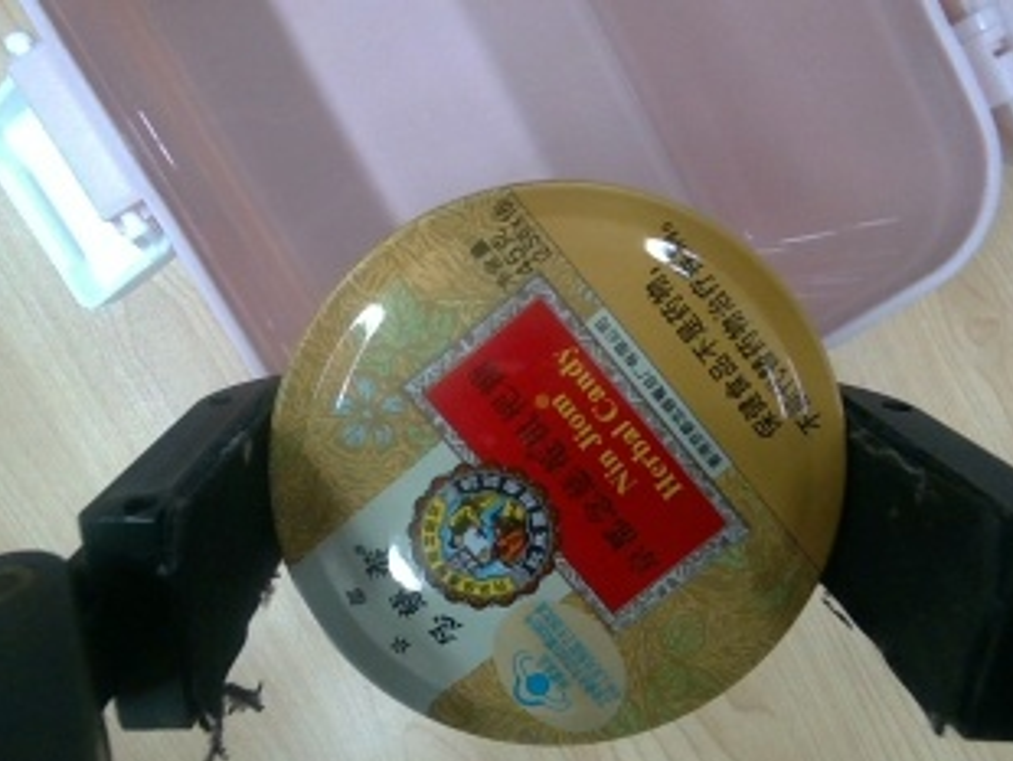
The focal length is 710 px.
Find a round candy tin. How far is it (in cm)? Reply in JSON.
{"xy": [557, 419], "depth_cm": 8.1}
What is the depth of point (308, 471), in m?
0.08
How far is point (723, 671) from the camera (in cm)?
8.5
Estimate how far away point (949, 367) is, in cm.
29.0
